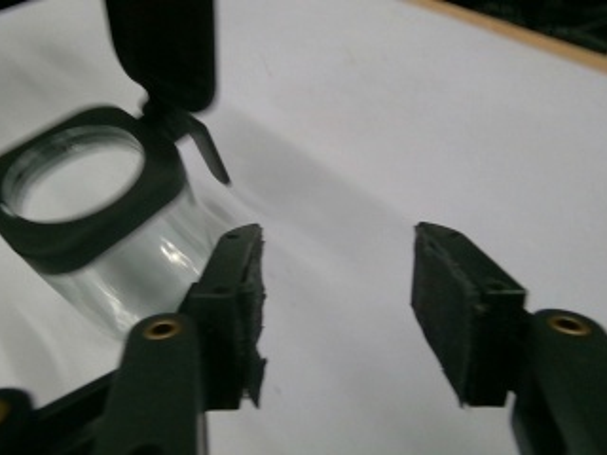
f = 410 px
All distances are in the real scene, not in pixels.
Give me the direct distance from point (234, 431) to point (600, 167). -> 0.275 m
Report the depth value at the jar seen at (91, 218). Not visible? Then just say "null". -> 0.149 m
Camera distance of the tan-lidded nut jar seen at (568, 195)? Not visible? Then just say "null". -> null
